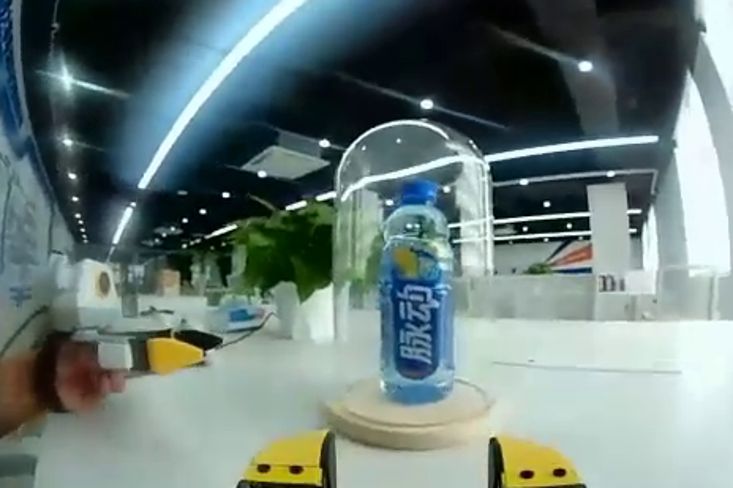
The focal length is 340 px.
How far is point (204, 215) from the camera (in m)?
4.590
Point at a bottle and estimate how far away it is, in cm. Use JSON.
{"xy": [416, 274], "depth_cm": 29.0}
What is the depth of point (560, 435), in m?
0.237
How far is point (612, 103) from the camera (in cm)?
294.9
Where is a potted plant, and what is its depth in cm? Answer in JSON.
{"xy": [289, 244], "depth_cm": 63.3}
